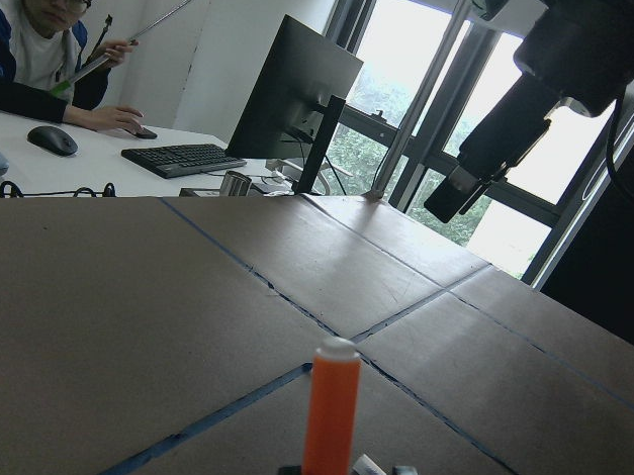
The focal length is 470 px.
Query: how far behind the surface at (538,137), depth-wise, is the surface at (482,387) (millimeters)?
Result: Estimated 317 mm.
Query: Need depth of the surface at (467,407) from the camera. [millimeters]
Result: Roughly 566 mm.
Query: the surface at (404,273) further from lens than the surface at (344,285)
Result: yep
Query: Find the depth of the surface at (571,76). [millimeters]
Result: Looks like 299 mm.
